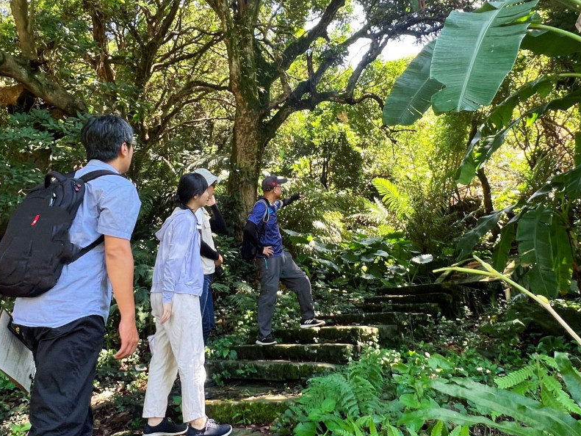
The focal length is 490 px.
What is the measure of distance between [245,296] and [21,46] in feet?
14.9

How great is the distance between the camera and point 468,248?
16.6 feet

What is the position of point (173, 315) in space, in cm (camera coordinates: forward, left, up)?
(319, 75, -62)

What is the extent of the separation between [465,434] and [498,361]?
3017mm

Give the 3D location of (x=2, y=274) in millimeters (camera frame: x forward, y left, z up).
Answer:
(2073, 1208, -232)

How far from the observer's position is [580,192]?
3.82 meters

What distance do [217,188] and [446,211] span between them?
409cm

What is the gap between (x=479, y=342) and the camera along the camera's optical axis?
5.14 m

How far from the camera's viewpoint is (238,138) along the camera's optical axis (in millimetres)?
7718

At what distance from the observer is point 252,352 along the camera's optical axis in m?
5.01

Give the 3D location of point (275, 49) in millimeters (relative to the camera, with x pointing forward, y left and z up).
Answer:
(8409, 258, 2971)

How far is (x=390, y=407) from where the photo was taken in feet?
8.52

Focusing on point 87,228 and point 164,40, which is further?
point 164,40

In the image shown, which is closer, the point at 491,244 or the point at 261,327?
the point at 261,327

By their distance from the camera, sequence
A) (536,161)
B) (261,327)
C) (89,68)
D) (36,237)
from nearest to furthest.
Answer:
(36,237)
(261,327)
(536,161)
(89,68)

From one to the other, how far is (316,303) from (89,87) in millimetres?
4446

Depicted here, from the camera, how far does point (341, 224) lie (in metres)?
9.23

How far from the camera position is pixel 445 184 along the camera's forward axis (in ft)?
28.1

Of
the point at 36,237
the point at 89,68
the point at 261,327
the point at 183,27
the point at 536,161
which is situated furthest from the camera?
the point at 183,27

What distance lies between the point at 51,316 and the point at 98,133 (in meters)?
0.94

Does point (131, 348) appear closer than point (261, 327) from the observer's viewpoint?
Yes

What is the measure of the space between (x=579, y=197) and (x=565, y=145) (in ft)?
11.0

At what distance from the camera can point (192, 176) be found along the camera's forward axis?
3.48 metres
